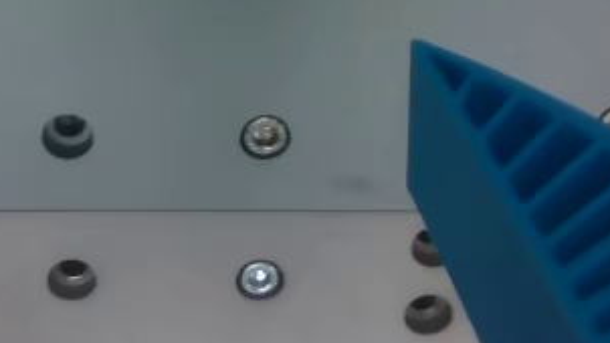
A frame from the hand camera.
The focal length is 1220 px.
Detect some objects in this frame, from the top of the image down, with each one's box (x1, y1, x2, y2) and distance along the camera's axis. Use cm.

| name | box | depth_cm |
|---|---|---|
| small metal screw | [240, 115, 291, 159] | 43.5 |
| small metal screw | [236, 260, 285, 301] | 45.7 |

